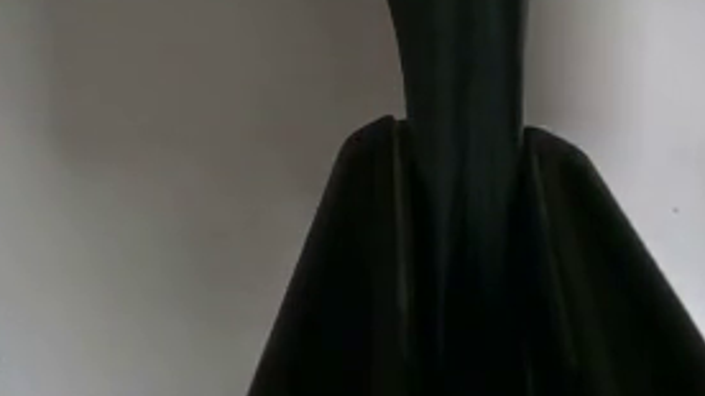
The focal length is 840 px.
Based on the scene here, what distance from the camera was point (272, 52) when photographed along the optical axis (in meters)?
0.16

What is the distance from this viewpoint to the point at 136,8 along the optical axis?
163 mm

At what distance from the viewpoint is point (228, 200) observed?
173 millimetres

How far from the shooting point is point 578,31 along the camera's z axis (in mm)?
170

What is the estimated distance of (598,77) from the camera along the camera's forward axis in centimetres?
17.4

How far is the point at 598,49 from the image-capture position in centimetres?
17.2

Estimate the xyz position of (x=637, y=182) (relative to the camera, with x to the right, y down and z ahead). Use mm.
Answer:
(62, -3, 179)

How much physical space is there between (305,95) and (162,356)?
6.3 centimetres

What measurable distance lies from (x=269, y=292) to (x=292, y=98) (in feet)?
0.14

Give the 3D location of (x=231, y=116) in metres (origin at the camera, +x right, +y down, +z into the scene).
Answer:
(-0.024, -0.017, 0.169)

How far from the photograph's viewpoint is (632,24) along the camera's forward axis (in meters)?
0.17

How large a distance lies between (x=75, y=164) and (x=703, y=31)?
0.13 meters

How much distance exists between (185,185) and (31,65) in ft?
0.12

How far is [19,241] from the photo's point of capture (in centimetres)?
17.3

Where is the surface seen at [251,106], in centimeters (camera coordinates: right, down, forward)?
(-2.0, -1.9, 16.8)

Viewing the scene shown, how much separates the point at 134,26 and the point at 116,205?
37 millimetres

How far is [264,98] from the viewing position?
0.549ft

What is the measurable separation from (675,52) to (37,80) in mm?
131
